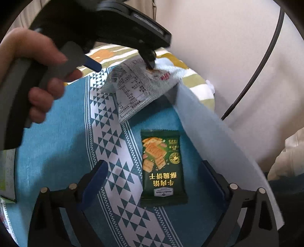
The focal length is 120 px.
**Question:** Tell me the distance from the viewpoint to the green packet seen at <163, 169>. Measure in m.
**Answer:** It's about 0.129 metres away.

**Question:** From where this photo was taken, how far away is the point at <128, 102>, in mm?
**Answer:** Close to 151 millimetres.

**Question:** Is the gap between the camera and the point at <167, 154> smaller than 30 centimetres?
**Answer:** yes

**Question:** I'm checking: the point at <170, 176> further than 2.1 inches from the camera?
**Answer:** yes

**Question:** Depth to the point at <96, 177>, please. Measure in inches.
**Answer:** 3.4 inches, roughly.

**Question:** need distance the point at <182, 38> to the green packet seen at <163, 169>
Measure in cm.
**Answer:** Straight line: 92.5 centimetres.

